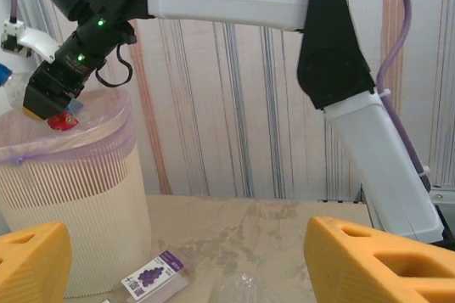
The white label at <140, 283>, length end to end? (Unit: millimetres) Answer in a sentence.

At its longest, the white label at <140, 283> measures roughly 89mm.

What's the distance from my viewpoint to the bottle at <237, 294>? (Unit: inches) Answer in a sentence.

Measured from the camera, the bottle at <237, 294> is 17.7in away.

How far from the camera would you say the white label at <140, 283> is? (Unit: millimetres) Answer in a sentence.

In camera coordinates, the white label at <140, 283> has a depth of 517mm.

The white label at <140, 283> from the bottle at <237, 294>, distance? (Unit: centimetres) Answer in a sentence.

The estimated distance from the bottle at <237, 294> to the white label at <140, 283> is 15.7cm.

